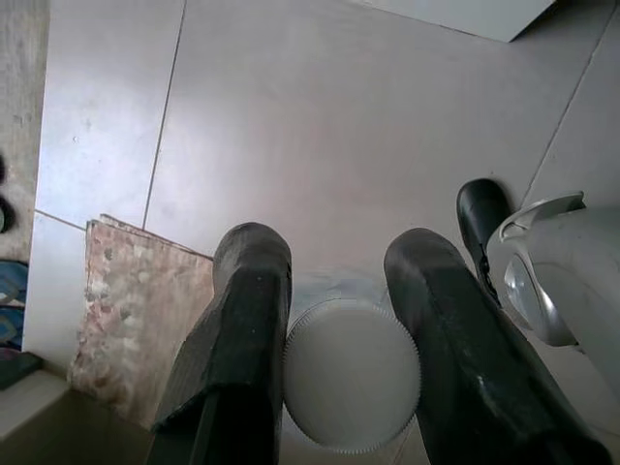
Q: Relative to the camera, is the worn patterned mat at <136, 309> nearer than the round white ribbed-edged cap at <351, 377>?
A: no
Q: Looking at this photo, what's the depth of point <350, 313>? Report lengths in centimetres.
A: Maybe 7.4 cm.
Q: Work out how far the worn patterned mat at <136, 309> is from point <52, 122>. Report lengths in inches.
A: Somewhere around 15.3 in.
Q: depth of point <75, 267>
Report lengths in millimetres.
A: About 797 mm.
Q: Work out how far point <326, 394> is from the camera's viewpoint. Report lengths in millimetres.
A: It's roughly 71 mm from the lens.
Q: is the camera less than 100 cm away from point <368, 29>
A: yes
